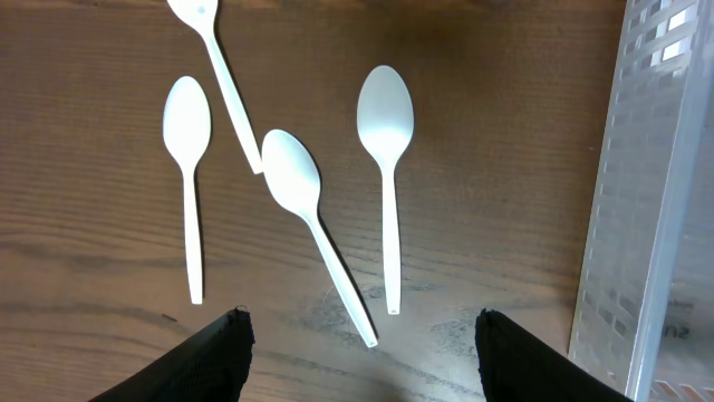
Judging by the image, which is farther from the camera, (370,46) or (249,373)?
(249,373)

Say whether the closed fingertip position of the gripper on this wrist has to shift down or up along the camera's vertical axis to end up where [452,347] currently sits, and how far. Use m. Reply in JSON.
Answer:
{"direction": "down", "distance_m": 0.069}

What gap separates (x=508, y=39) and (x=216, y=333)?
0.233 meters

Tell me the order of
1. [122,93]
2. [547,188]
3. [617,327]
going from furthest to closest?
[122,93] > [547,188] > [617,327]

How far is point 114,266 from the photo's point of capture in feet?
0.940

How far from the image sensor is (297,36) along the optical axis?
0.803 ft

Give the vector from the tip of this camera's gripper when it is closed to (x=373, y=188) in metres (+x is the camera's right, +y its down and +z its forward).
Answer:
(0.010, -0.043, 0.155)

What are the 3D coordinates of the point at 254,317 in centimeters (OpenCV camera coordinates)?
(-8.0, 8.8, 27.4)

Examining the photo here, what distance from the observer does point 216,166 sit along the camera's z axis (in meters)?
0.264

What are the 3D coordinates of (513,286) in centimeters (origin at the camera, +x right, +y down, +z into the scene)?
(10.4, 5.7, 24.4)

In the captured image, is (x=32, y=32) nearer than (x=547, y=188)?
No

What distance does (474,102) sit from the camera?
0.767ft

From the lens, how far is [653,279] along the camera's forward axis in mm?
151

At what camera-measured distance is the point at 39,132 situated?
28.2cm

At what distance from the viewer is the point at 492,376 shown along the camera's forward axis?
0.085m

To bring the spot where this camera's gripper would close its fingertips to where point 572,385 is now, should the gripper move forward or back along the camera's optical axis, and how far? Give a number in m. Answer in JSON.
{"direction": "back", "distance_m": 0.037}

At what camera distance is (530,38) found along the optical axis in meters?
0.225

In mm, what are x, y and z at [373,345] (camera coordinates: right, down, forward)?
(10, 105, 263)

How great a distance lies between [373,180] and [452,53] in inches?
3.81

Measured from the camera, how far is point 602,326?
193 mm

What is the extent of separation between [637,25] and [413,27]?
0.412 feet

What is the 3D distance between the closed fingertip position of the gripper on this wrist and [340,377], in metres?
0.201

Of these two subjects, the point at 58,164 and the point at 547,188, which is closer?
the point at 547,188

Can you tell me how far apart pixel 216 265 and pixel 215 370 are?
21.1cm

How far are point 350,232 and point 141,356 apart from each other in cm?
20.5

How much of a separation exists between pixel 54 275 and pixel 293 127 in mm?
239

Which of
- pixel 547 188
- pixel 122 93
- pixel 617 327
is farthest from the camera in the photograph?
pixel 122 93
